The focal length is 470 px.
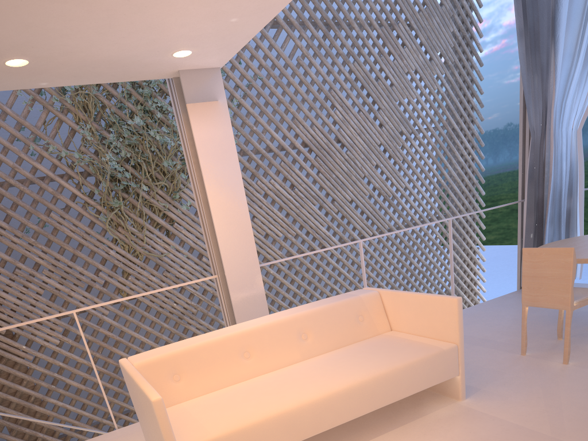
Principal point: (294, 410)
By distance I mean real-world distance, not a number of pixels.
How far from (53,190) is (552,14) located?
9.03 ft

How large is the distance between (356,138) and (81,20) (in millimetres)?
3239

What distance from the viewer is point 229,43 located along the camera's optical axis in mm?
1424

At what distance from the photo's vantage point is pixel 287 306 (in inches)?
153

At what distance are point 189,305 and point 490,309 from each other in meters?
2.07

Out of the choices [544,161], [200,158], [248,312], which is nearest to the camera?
[200,158]

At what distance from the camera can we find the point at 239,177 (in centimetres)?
176

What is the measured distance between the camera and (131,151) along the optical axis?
2.95m

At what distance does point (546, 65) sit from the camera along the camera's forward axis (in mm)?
2280

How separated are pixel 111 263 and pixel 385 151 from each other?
105 inches

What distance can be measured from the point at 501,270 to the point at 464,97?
20.1ft

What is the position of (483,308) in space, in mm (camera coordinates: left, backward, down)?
(-1029, -2568, -557)

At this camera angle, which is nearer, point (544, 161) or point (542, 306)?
point (542, 306)

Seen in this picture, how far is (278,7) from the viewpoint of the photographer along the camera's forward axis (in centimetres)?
123

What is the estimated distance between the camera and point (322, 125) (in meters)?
3.73

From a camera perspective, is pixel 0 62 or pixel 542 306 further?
pixel 542 306

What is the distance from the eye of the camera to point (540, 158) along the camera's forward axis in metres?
2.45

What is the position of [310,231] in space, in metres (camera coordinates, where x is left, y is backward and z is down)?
(-0.13, -3.83, -1.45)

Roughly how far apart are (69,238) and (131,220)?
396 mm

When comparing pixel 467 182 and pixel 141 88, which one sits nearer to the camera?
pixel 141 88

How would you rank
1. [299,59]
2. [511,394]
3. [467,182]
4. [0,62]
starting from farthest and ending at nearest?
[467,182]
[299,59]
[511,394]
[0,62]

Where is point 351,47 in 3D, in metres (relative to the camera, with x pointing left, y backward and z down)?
(-0.45, -3.65, -2.80)

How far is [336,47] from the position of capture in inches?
141
